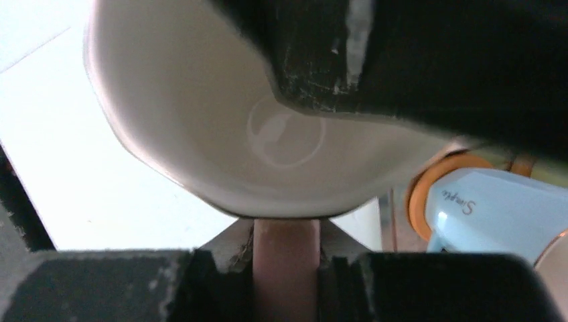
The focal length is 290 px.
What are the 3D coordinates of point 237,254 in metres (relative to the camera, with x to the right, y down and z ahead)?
(-0.013, 0.025, 0.077)

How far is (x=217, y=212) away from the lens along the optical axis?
0.240 metres

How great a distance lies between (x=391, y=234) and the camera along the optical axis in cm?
27.0

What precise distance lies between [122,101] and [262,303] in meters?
0.060

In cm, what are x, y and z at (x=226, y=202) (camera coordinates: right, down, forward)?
(-1.6, 1.1, 7.7)

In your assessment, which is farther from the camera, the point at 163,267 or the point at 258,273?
the point at 258,273

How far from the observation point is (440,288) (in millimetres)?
35

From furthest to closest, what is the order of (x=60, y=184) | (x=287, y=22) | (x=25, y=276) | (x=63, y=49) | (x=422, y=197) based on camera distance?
1. (x=422, y=197)
2. (x=60, y=184)
3. (x=63, y=49)
4. (x=287, y=22)
5. (x=25, y=276)

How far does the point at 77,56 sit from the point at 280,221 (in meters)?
0.203

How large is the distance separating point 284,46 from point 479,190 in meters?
0.205

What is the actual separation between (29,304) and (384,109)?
0.205ft

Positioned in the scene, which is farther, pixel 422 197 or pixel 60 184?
pixel 422 197

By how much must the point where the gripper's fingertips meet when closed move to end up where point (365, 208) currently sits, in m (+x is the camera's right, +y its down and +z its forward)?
(0.072, 0.024, 0.110)

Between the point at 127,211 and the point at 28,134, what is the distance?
3.36 inches

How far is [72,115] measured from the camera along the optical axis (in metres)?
0.202

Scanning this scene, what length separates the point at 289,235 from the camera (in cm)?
7.3

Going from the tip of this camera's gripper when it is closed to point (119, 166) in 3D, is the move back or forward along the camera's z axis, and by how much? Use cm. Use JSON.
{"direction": "forward", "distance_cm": 6.8}

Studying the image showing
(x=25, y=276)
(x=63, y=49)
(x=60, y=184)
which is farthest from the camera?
(x=60, y=184)

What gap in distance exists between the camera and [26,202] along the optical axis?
21.4 centimetres

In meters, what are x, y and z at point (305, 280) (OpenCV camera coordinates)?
(0.005, 0.029, 0.069)

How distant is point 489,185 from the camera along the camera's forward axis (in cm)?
20.3

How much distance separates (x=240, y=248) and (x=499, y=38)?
0.235 ft

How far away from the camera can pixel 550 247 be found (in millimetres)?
145

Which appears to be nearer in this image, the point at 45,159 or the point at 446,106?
the point at 446,106

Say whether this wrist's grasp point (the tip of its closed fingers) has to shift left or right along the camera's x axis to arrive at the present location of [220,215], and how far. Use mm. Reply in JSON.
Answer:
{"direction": "left", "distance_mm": 54}

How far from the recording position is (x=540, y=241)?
0.495 ft

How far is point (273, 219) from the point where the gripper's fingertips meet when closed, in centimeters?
7.4
